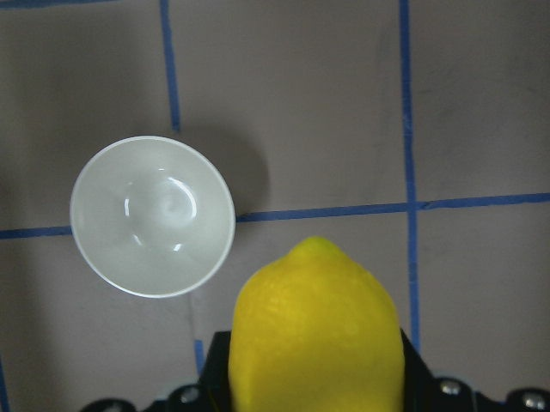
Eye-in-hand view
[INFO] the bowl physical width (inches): 6
